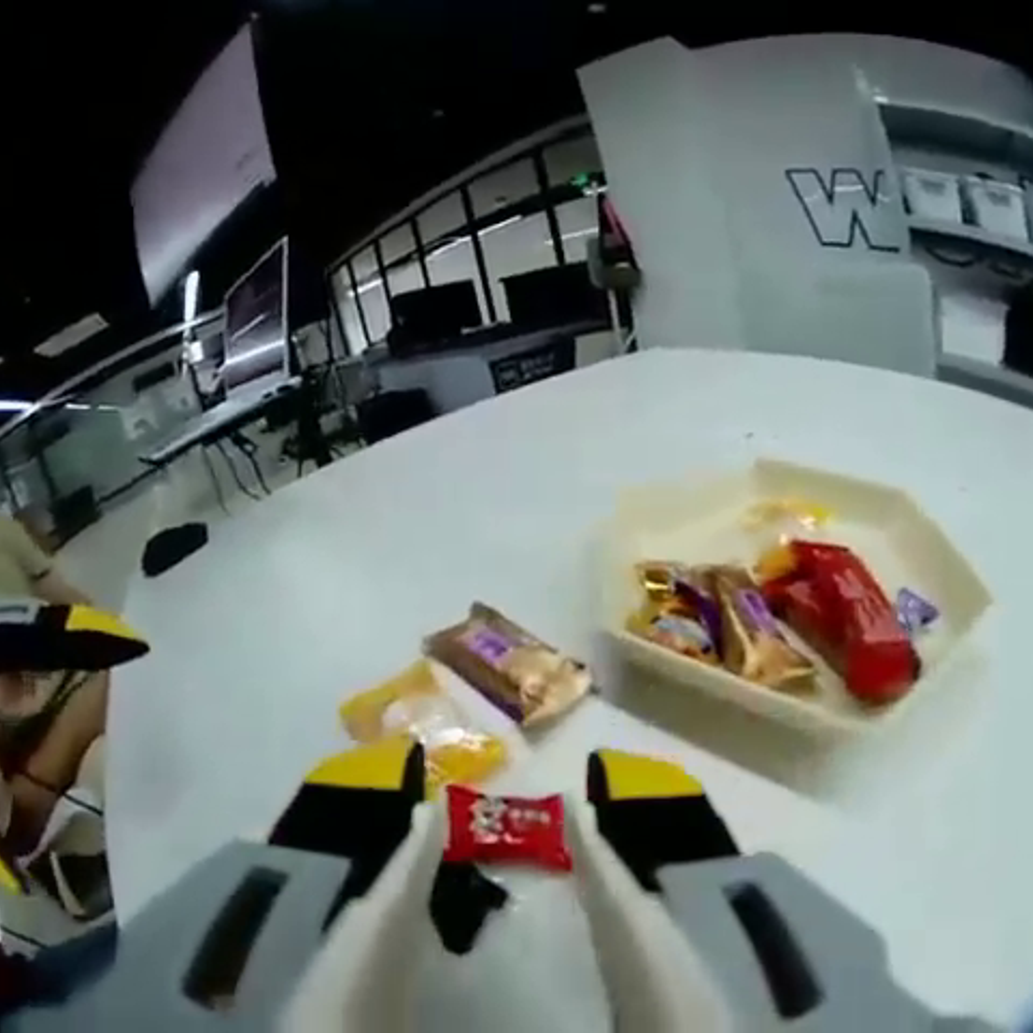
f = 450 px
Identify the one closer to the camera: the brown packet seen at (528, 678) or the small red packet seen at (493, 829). the small red packet
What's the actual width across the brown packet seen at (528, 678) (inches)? roughly 1.4 in
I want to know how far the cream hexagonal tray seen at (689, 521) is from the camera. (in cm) roughly 26.7 cm
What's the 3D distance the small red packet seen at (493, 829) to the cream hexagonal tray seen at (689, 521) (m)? roughly 0.214 m
